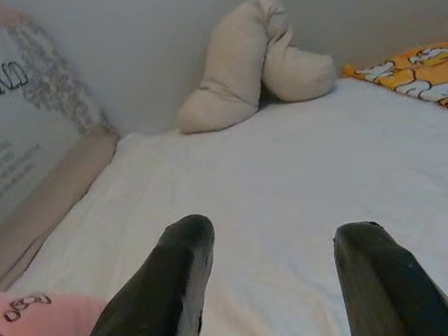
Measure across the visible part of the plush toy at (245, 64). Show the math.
Physical size ≈ 25.5 cm
Edge pixels: (229, 12), (258, 102)
Size in the image = √((258 − 229)² + (102 − 12)²) = 95 px
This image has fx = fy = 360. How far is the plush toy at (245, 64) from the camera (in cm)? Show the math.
Distance = focal length × physical size ÷ size in the image = 360 × 25.5 ÷ 95 = 96.6 cm
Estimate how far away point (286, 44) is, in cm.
99.6
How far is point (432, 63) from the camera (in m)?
0.965
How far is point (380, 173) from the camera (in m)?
0.556
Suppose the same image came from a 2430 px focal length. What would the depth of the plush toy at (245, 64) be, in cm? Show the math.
Distance = focal length × physical size ÷ size in the image = 2430 × 25.5 ÷ 95 = 652.3 cm
